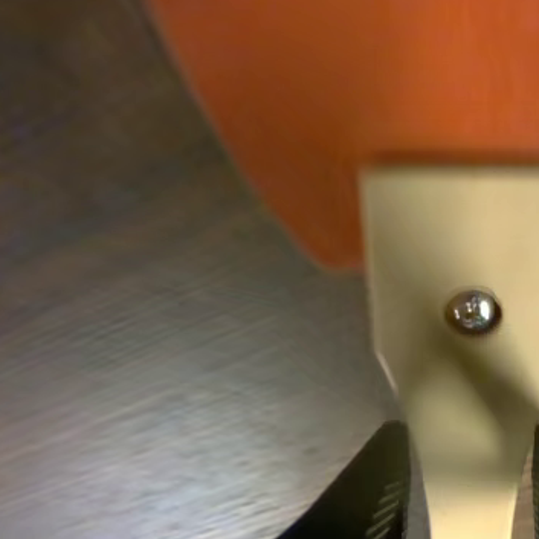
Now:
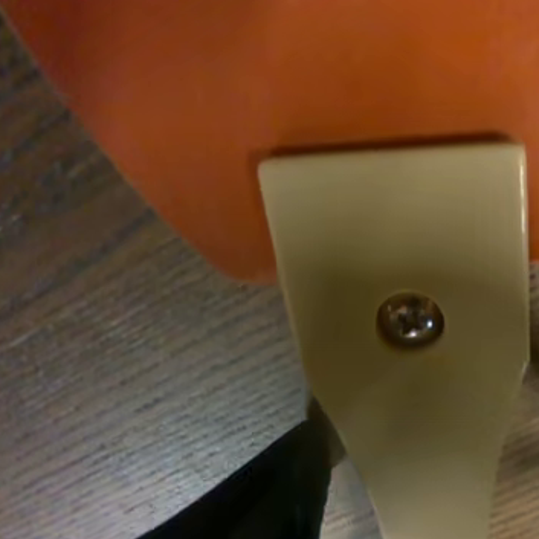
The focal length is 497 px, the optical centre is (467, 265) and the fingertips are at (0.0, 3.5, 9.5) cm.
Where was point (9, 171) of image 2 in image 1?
[131, 153]
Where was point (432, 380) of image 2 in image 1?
[486, 364]
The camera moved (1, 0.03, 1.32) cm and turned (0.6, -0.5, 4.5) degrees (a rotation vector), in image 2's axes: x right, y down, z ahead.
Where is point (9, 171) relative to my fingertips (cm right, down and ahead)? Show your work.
Match in image 1: (131, 153)
Lens distortion: small
With the camera's turn undone = (131, 153) rotated by (-0.6, 0.5, -4.5) degrees = (130, 185)
Disparity in x = 130 − 9 = 121 px
Pixels from centre = 130 − 467 = -337 px
Depth = (focal length × move right − pixels from centre × move ahead) ÷ disparity = (497 × 1 − (-337) × 1.32) ÷ 121 = (497 − (-444.84)) ÷ 121 = 941.84 ÷ 121 = 7.8 cm
Right of the camera = (x − centre x) × depth ÷ focal length = (9 − 467) × 7.8 ÷ 497 = -7.2 cm
Down from the camera = (y − centre y) × depth ÷ focal length = (171 − 265) × 7.8 ÷ 497 = -1.5 cm
Offset = (right, down, depth) − fingertips = (-7.2, -1.5, 7.8) − (0.0, 3.5, 9.5) = (-7.2, -5.0, -1.7) cm
Would the fingertips close on that exact spot? no
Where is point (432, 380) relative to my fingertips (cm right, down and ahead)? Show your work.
Match in image 1: (486, 364)
Lens distortion: small
With the camera's turn undone = (486, 364) rotated by (-0.6, 0.5, -4.5) degrees = (498, 367)
Disparity in x = 498 − 432 = 66 px
Pixels from centre = 498 − 467 = 31 px
Depth = (focal length × move right − pixels from centre × move ahead) ÷ disparity = (497 × 1 − 31 × 1.32) ÷ 66 = (497 − 40.92) ÷ 66 = 456.08 ÷ 66 = 6.9 cm
Right of the camera = (x − centre x) × depth ÷ focal length = (432 − 467) × 6.9 ÷ 497 = -0.5 cm
Down from the camera = (y − centre y) × depth ÷ focal length = (380 − 265) × 6.9 ÷ 497 = 1.6 cm
Offset = (right, down, depth) − fingertips = (-0.5, 1.6, 6.9) − (0.0, 3.5, 9.5) = (-0.5, -1.9, -2.6) cm
Would the fingertips close on that exact spot? no
